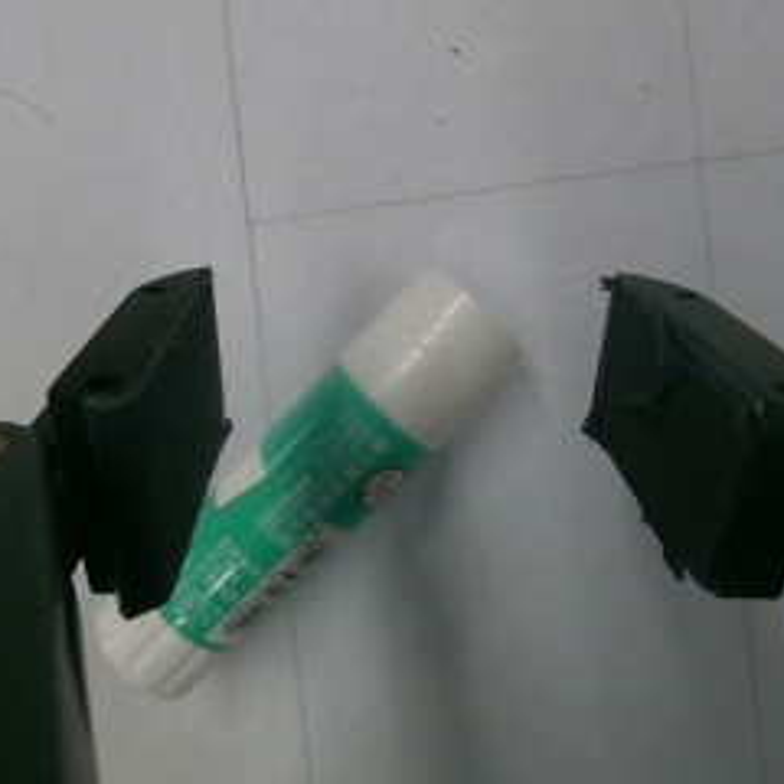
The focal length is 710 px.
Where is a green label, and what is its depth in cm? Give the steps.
Pixel: (341, 455)
Edge pixels: (169, 623), (379, 412)
Apparent size = √((379 − 169)² + (623 − 412)²) = 298 px
True size ≈ 5.6 cm
Depth = focal length × true size ÷ apparent size = 710 × 5.6 ÷ 298 = 13.3 cm
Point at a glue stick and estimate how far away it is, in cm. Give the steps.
Pixel: (426, 364)
Edge pixels: (121, 670), (482, 310)
Apparent size = √((482 − 121)² + (670 − 310)²) = 510 px
True size ≈ 9.6 cm
Depth = focal length × true size ÷ apparent size = 710 × 9.6 ÷ 510 = 13.4 cm
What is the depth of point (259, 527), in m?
0.130
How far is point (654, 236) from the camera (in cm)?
14.1
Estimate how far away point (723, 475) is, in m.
0.082
